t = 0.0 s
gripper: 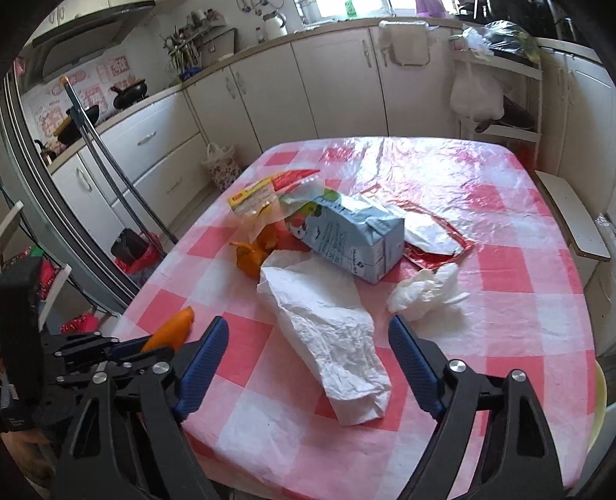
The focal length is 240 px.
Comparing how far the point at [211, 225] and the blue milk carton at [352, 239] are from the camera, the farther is the point at [211, 225].
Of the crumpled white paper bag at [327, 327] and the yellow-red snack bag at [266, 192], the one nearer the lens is the crumpled white paper bag.
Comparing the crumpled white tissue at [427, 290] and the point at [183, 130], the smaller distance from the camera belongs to the crumpled white tissue at [427, 290].
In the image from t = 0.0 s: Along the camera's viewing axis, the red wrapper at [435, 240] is 19.0 cm out.
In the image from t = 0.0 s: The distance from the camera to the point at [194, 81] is 97.7 cm.
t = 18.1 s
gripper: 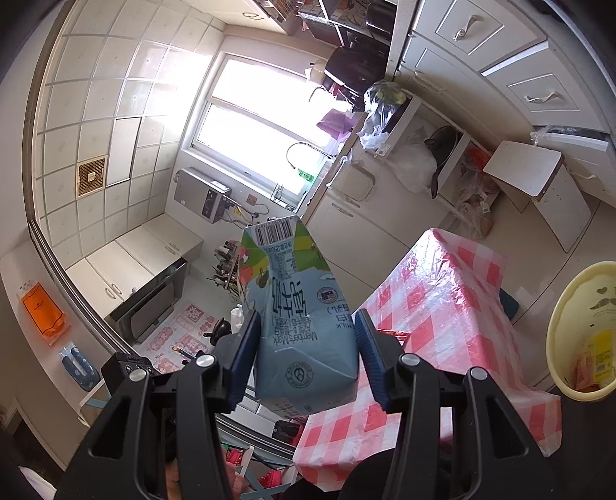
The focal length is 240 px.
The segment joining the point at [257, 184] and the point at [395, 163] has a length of 139.8 cm.
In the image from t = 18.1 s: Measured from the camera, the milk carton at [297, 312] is 11.0 cm away.
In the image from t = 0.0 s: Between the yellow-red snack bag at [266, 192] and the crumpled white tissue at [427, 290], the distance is 19.5 cm.
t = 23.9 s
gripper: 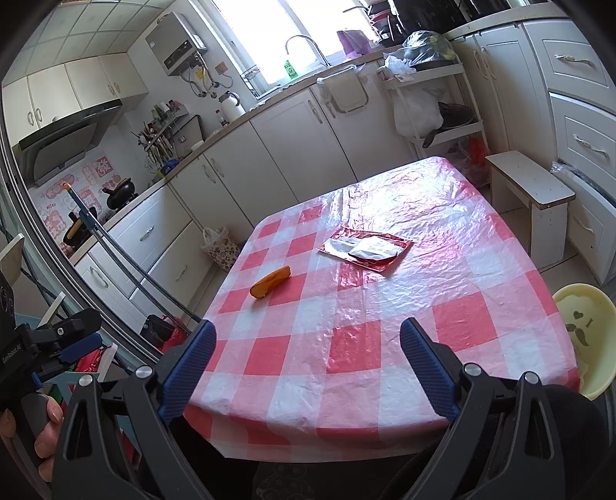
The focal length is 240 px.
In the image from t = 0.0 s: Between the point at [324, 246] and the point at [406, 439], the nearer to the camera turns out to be the point at [406, 439].
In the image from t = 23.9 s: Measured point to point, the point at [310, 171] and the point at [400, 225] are 100.7 cm apart.
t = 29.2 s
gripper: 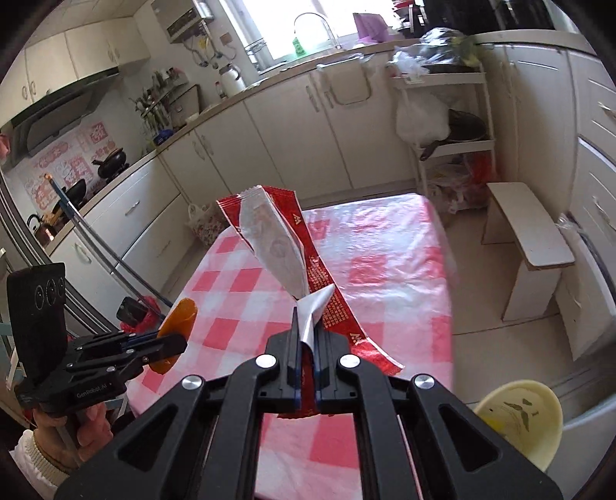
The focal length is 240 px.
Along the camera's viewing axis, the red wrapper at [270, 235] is 13.1 cm out.
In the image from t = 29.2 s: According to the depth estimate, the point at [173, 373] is 30.8 cm from the camera.
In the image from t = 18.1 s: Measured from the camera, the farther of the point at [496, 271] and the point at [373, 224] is the point at [373, 224].
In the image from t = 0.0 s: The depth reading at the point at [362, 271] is 18.2 cm.
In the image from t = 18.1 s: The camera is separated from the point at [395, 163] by 91.3 cm.
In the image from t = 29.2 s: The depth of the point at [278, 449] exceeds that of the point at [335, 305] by 4.9 cm.
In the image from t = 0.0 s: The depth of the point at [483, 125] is 55.2 cm.
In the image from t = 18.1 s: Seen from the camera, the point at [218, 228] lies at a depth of 219.3 cm.
